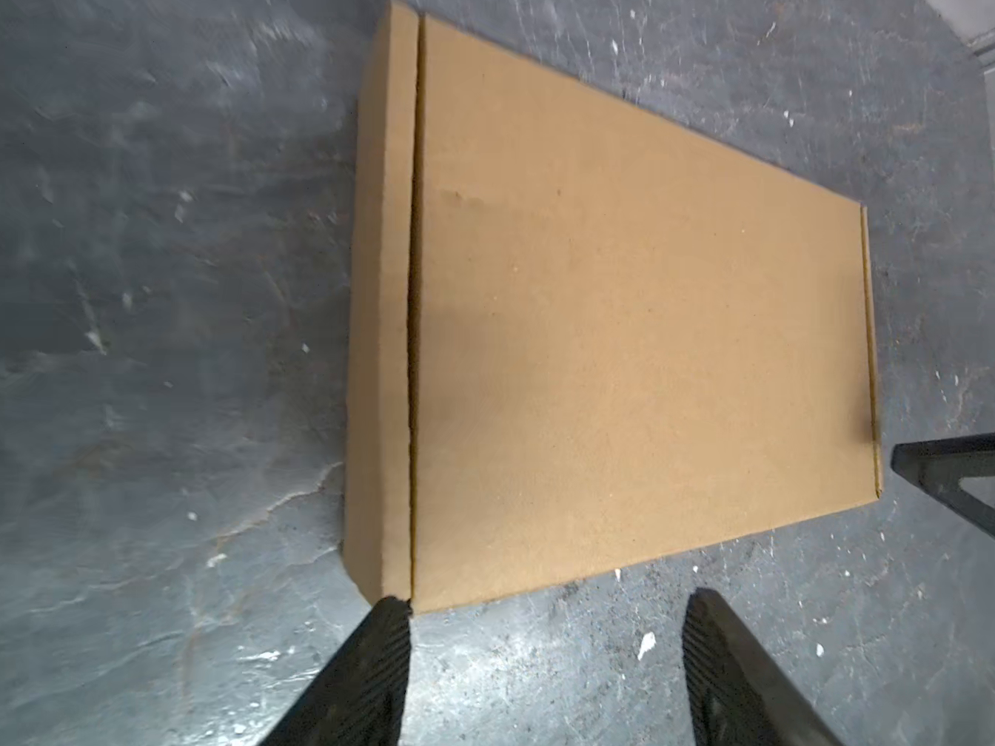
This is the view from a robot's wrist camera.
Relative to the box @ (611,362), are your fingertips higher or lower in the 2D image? lower
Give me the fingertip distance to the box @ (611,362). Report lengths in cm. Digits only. 10.1
